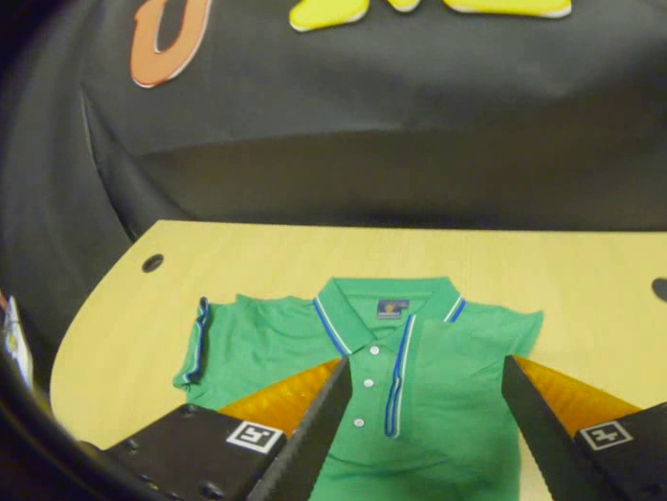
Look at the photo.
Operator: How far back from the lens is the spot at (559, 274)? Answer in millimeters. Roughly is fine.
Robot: Approx. 312 mm.
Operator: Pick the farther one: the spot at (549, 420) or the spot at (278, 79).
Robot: The spot at (278, 79).
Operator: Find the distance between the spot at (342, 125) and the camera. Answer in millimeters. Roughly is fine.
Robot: Approx. 370 mm.
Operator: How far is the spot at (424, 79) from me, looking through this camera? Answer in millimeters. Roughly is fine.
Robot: Approx. 291 mm.
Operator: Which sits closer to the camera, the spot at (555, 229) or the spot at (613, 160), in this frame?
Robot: The spot at (613, 160).
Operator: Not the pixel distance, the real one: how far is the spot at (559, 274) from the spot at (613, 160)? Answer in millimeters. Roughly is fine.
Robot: Approx. 182 mm.
